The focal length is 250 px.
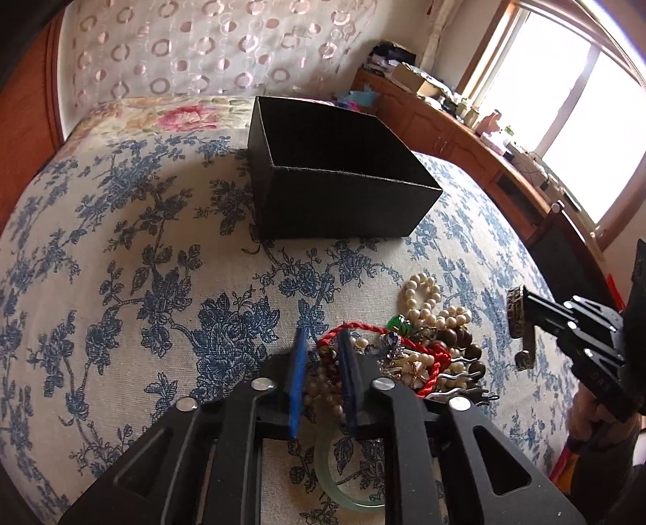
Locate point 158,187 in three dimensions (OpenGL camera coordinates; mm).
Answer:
(-131, 70, -158)

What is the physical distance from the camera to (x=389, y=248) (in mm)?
193

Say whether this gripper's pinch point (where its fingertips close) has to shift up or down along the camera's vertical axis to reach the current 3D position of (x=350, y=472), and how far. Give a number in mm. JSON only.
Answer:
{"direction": "down", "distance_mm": 64}

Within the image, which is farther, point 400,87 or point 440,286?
point 400,87

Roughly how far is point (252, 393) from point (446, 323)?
128 mm

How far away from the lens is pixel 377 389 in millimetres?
73

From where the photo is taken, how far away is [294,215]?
0.147 meters

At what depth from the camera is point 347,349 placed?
0.098m

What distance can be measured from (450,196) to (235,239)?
0.935ft

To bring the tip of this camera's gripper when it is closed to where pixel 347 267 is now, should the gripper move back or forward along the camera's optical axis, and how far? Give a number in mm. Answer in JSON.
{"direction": "forward", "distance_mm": 37}

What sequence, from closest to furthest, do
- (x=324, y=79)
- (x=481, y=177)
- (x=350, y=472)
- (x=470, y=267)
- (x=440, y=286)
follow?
(x=350, y=472), (x=440, y=286), (x=470, y=267), (x=481, y=177), (x=324, y=79)

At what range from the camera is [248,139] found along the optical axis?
20.4cm

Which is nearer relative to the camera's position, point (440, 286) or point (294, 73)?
point (440, 286)

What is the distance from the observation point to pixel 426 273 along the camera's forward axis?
0.625 ft

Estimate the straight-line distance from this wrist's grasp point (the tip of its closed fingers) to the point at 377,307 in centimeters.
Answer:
4.6

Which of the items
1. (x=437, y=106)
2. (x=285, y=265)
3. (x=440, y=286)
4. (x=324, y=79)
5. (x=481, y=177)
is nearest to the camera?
(x=285, y=265)

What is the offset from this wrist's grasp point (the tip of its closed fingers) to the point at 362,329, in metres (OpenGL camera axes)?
(0.023, 0.003, -0.011)

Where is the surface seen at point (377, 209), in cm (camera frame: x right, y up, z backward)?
(3.7, 4.4, -16.2)

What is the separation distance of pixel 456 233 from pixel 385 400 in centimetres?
23.3

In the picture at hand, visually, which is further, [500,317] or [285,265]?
[500,317]

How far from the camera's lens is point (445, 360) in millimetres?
123

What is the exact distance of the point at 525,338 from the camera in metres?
0.127

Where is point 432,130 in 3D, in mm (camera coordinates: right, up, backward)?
(682, 898, -1246)

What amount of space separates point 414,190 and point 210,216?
0.141m

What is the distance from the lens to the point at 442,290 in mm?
186

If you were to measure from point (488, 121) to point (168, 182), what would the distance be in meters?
1.682

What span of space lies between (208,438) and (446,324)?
146 millimetres
